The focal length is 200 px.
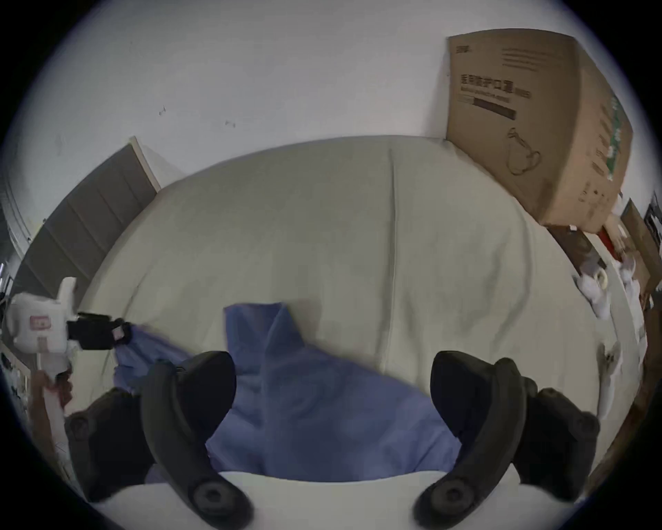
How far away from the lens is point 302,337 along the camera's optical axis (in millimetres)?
205

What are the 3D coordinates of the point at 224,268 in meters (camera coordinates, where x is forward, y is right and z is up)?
(0.287, -0.172, -0.005)

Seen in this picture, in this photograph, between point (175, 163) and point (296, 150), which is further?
point (175, 163)

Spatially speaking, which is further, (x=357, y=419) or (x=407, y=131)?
(x=407, y=131)

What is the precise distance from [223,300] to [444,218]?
1.234 ft

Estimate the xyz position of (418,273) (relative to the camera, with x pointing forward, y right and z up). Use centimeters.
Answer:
(23.8, 11.3, -1.1)

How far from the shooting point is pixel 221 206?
1.407 ft

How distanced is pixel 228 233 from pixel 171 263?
5.77 inches

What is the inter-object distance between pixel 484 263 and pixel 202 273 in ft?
1.47

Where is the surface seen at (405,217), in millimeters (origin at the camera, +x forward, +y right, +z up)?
(310, 126, 81)

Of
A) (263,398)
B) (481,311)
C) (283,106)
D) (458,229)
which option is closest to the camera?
(263,398)

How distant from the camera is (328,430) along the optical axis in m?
0.14

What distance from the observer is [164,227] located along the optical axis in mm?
431

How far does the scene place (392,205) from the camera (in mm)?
335

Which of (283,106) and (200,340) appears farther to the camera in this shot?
(283,106)

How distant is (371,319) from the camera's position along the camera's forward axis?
20.9cm

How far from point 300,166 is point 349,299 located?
0.44 metres

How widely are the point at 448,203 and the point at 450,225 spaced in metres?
0.07

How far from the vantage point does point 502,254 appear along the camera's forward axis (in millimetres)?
236

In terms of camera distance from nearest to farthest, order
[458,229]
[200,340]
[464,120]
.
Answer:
[200,340] → [458,229] → [464,120]

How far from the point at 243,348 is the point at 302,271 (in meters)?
0.13

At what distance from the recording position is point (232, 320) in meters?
0.23

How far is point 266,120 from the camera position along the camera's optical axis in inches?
24.91
